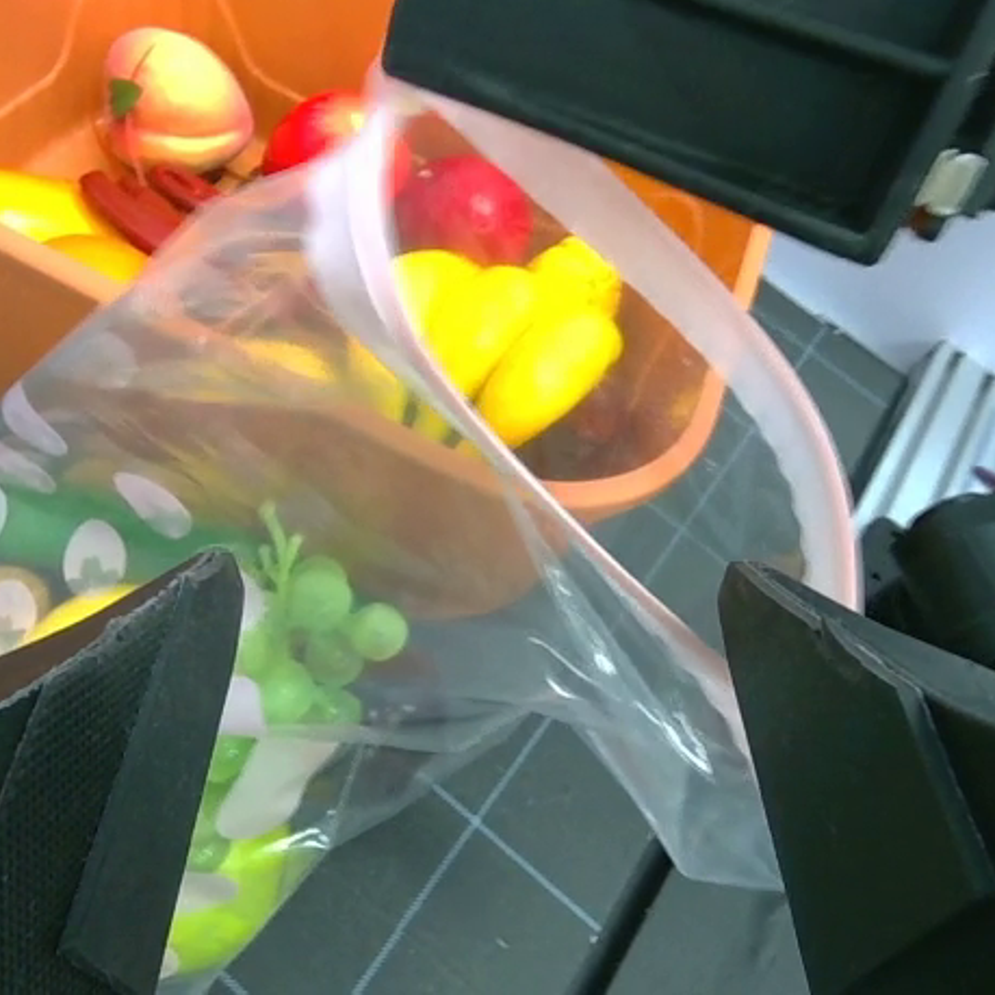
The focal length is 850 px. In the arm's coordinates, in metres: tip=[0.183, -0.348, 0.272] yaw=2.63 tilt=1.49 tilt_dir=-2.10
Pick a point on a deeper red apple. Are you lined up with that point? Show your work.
Deeper red apple: pixel (458, 204)
Spot straight below the gripper: (324, 864)
Error right in the image ≈ 0.024 m
Error up in the image ≈ 0.302 m
Image right, in the arm's axes = (cos(yaw), sin(yaw)) = (cos(2.63), sin(2.63)) = (-0.872, 0.490)
Image up, in the arm's axes = (-sin(yaw), cos(yaw)) = (-0.490, -0.872)
Move = error right × image right + error up × image up = 0.024 × (-0.872, 0.490) + 0.302 × (-0.490, -0.872) = (-0.169, -0.252) m
Goal = tip + move = (0.183, -0.348) + (-0.169, -0.252) = (0.014, -0.600) m
Distance to move = √((-0.169)² + (-0.252)²) = 0.303 m
Lined up (within 0.02 m)? 0.303 ≥ 0.02, so no
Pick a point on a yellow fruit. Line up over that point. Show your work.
Yellow fruit: pixel (558, 360)
Spot straight below the gripper: (324, 864)
Error right in the image ≈ 0.058 m
Error up in the image ≈ 0.164 m
Image right, in the arm's axes = (cos(yaw), sin(yaw)) = (cos(2.63), sin(2.63)) = (-0.872, 0.490)
Image up, in the arm's axes = (-sin(yaw), cos(yaw)) = (-0.490, -0.872)
Move = error right × image right + error up × image up = 0.058 × (-0.872, 0.490) + 0.164 × (-0.490, -0.872) = (-0.131, -0.115) m
Goal = tip + move = (0.183, -0.348) + (-0.131, -0.115) = (0.052, -0.463) m
Distance to move = √((-0.131)² + (-0.115)²) = 0.174 m
Lined up before the move (within 0.02 m)? 0.174 ≥ 0.02, so no
